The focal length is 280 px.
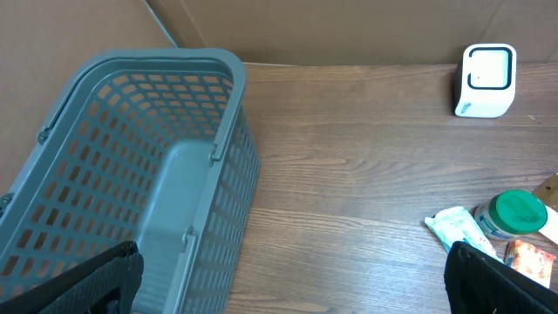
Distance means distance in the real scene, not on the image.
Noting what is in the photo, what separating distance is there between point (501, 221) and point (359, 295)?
0.828 feet

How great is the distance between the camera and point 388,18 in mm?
587

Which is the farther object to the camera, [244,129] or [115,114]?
[115,114]

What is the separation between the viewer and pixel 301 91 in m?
0.700

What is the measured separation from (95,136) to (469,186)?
0.683 metres

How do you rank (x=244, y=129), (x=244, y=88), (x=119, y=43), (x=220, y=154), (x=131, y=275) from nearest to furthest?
(x=131, y=275), (x=220, y=154), (x=244, y=88), (x=244, y=129), (x=119, y=43)

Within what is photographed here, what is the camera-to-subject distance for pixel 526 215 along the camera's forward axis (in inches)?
16.38

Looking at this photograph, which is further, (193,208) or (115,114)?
(193,208)

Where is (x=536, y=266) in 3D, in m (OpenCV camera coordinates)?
(0.396, 0.168, 0.434)

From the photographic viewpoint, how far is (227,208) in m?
0.427

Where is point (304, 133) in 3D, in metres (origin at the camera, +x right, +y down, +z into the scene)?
(0.056, -0.054, 0.648)

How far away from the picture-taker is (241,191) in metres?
0.493

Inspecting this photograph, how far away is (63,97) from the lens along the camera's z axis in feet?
1.427

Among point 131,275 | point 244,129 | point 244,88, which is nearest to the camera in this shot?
point 131,275

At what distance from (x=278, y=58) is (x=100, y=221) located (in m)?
0.564

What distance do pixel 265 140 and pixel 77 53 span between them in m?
0.412

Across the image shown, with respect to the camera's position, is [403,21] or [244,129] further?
[403,21]

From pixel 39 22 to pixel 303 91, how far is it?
1.704ft

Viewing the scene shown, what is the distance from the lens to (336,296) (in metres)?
0.498

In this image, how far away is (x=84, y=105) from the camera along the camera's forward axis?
45.5 centimetres

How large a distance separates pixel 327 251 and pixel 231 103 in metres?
0.334

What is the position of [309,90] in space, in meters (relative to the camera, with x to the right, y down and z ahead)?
(0.071, -0.166, 0.696)

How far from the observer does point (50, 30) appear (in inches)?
19.32
